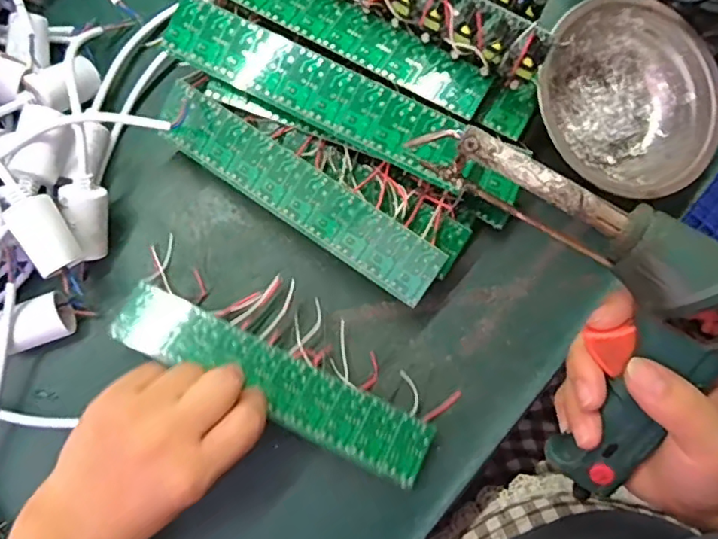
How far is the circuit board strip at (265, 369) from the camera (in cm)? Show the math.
Opposite edges: (122, 305), (425, 459)
Actual size ≈ 20.8 cm
Size in the image = √((425 - 122)² + (459 - 305)²) = 340 px
Focal length ≈ 580 px
Distance from the camera = focal length · actual size / size in the image = 580 · 20.8 / 340 = 35.5 cm
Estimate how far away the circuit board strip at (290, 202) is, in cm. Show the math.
Opposite edges: (162, 105), (431, 283)
Actual size ≈ 20.1 cm
Size in the image = √((431 - 162)² + (283 - 105)²) = 323 px
Distance from the camera = focal length · actual size / size in the image = 580 · 20.1 / 323 = 36.1 cm
